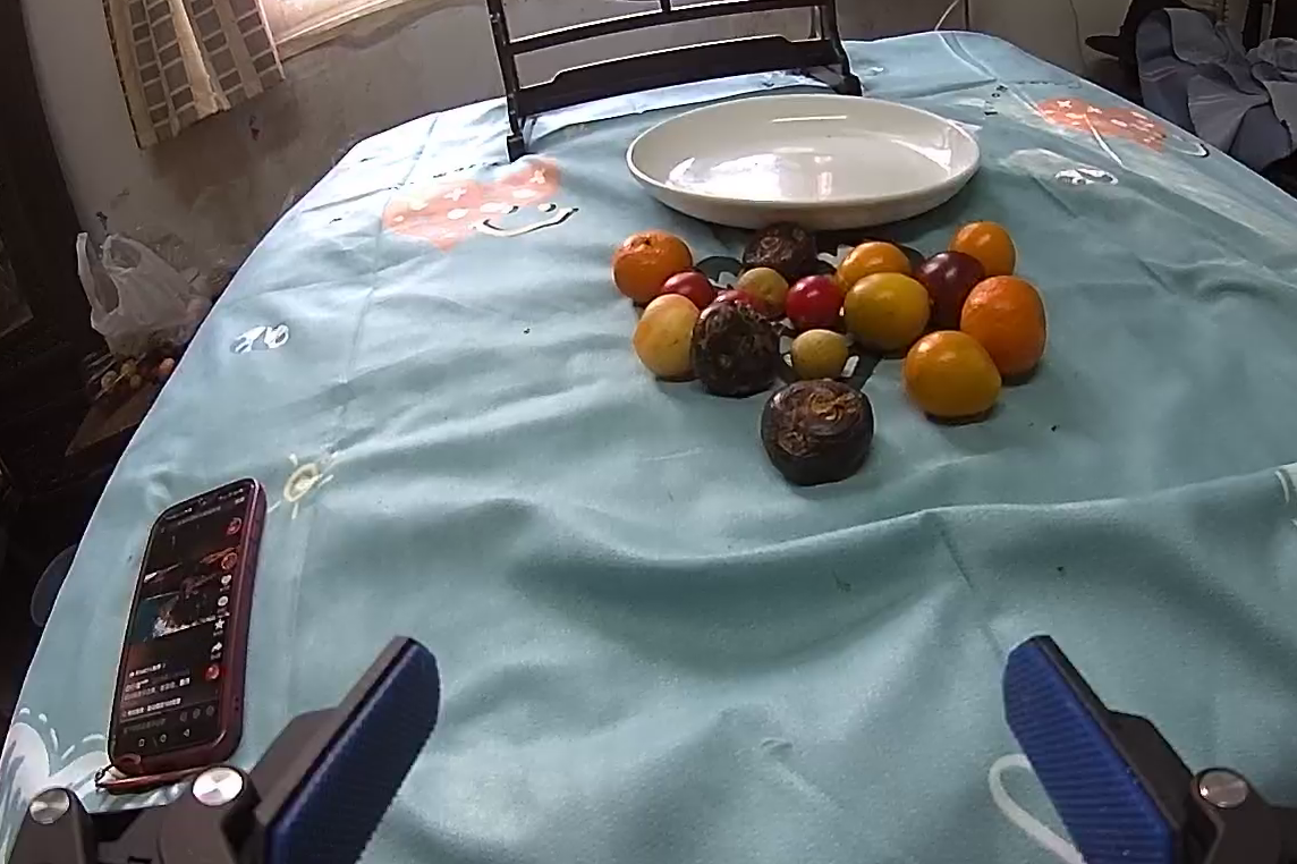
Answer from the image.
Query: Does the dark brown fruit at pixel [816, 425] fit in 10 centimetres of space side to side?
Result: yes
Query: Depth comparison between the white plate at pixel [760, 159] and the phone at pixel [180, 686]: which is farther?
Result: the white plate
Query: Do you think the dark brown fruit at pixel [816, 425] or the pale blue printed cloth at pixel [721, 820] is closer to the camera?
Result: the pale blue printed cloth
